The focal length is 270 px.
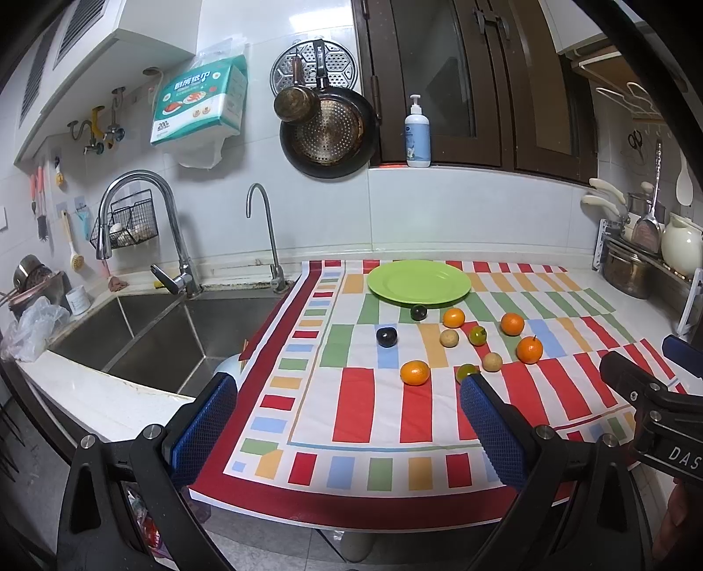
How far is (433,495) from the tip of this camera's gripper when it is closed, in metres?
0.167

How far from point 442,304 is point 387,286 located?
124 millimetres

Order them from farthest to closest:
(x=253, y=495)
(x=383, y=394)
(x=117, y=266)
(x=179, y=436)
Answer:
(x=117, y=266) → (x=383, y=394) → (x=253, y=495) → (x=179, y=436)

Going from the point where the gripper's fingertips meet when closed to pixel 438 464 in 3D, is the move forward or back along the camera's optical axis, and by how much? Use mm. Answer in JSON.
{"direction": "forward", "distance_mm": 81}

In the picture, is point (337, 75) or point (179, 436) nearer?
point (179, 436)

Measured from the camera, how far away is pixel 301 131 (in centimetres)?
50.9

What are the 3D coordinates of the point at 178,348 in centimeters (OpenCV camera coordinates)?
(-45.7, 13.4, 61.4)

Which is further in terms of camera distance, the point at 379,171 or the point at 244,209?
the point at 244,209

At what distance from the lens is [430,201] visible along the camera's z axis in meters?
0.600

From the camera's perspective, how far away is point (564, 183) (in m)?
0.518

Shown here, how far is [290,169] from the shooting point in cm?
59.2

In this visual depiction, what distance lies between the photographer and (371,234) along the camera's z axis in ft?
2.143

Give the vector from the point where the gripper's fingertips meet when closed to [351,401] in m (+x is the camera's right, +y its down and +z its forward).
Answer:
(0.004, 0.086, 0.169)

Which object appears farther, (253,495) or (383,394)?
(383,394)

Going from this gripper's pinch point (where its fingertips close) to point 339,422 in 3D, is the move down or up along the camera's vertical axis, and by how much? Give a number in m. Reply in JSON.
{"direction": "down", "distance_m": 0.100}

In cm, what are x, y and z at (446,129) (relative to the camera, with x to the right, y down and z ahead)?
(25.7, -44.6, 57.6)

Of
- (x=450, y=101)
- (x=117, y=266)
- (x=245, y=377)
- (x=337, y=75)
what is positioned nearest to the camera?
(x=245, y=377)

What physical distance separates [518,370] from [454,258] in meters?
0.393

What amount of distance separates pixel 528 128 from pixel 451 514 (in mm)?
856

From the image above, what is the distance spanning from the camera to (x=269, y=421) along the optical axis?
0.276 metres

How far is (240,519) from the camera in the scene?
0.179m

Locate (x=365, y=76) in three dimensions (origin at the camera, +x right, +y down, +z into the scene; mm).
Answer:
(43, -567, 514)

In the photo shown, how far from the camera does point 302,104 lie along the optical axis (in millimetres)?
439

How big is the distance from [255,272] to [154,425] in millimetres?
676

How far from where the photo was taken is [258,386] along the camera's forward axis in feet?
1.082

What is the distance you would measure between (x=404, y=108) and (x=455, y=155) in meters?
0.181

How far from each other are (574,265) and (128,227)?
1379 mm
